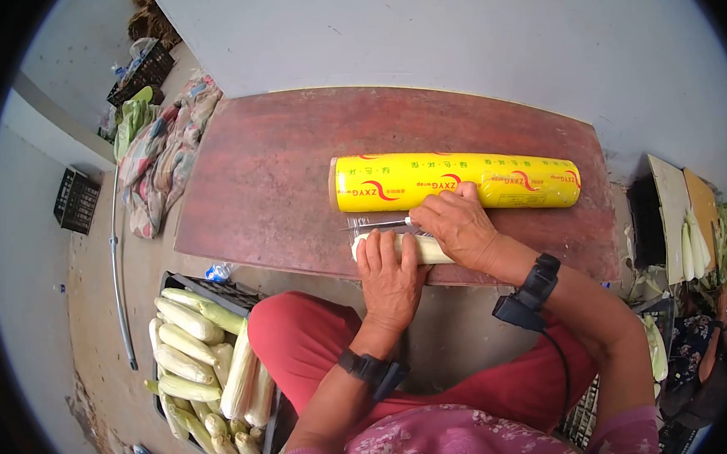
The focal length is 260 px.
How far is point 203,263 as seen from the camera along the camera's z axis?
29.19 inches

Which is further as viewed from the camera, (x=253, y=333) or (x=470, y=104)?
(x=470, y=104)

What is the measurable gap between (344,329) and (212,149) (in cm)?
48.3

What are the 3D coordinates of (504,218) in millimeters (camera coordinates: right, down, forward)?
(242, -15, 391)

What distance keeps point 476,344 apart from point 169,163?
3.964ft

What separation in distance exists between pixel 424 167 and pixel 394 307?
0.197 meters

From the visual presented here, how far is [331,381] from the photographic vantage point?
11.79 inches

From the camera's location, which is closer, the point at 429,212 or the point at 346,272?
the point at 429,212

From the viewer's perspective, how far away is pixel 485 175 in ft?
1.070

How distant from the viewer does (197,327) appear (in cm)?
38.4

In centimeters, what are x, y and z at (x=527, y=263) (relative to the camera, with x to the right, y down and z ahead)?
(19.2, 4.3, 25.4)

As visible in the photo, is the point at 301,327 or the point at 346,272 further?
the point at 346,272

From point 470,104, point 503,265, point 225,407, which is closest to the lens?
point 503,265

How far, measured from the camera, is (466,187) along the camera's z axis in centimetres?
31.3

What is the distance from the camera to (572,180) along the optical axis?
31.0cm

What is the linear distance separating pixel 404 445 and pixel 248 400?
0.281m

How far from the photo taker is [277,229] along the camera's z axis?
43.6cm

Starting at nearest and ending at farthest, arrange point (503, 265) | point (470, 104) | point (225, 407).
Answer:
point (503, 265), point (225, 407), point (470, 104)

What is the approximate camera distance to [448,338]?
61.1 centimetres

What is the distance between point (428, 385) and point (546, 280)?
0.522 m

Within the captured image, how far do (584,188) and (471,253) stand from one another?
0.371 meters

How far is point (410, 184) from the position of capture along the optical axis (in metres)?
0.343

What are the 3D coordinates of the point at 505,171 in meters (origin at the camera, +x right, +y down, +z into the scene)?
(0.205, -0.081, 0.325)
